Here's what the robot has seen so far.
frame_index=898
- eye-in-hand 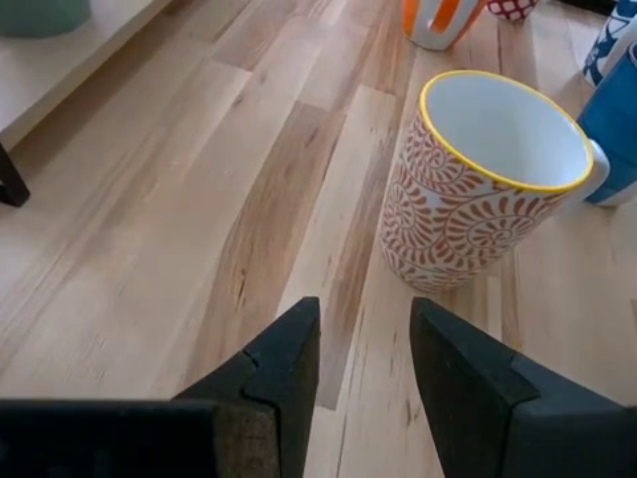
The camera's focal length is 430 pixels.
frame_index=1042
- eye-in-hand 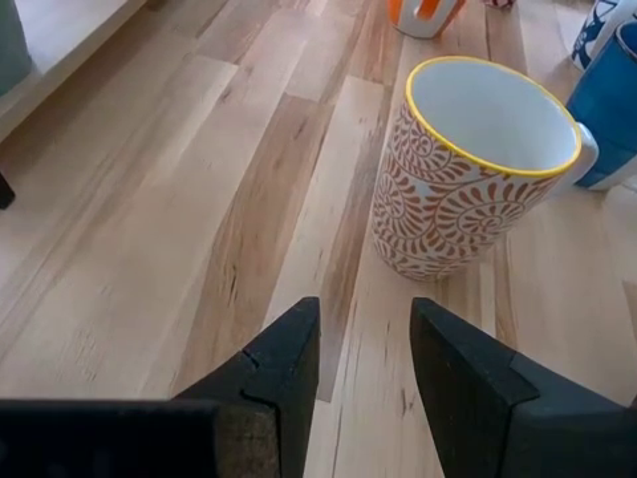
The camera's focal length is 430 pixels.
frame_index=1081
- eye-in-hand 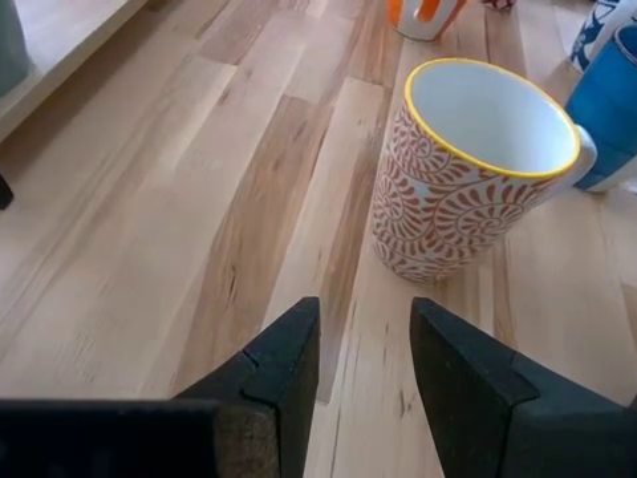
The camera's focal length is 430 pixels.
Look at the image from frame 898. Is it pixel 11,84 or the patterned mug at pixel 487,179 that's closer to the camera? The patterned mug at pixel 487,179.
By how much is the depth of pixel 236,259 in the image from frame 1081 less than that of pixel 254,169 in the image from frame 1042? 4.3 cm.
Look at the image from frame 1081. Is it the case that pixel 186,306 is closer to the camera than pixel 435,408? No.
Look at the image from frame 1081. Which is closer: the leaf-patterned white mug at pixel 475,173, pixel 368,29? The leaf-patterned white mug at pixel 475,173.
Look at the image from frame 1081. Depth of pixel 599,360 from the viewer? 25.2 cm.
